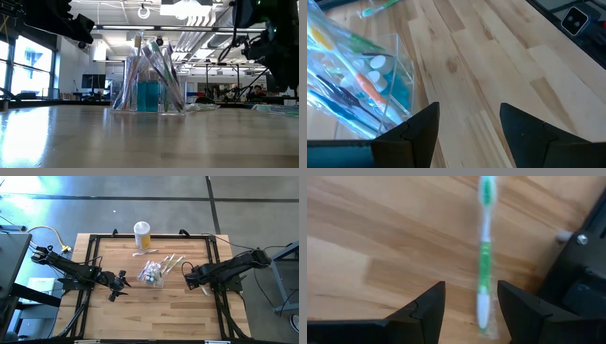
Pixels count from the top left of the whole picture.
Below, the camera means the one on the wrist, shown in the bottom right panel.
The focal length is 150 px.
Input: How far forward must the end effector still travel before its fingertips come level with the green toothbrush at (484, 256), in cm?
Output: 5.6 centimetres
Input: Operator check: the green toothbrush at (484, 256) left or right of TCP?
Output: right
